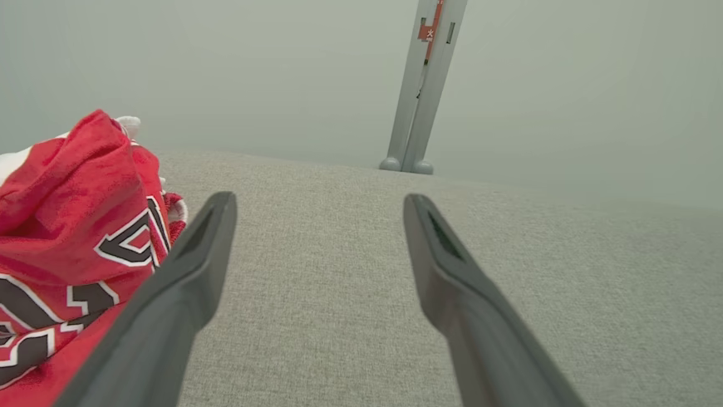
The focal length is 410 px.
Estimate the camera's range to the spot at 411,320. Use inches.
About 11 inches
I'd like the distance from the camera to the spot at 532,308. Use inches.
About 12 inches
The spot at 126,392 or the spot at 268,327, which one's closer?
The spot at 126,392
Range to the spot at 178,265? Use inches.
About 3 inches
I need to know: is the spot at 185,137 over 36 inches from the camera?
Nope
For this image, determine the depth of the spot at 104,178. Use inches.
About 7 inches
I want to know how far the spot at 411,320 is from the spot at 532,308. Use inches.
About 4 inches
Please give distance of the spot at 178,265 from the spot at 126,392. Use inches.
About 1 inch
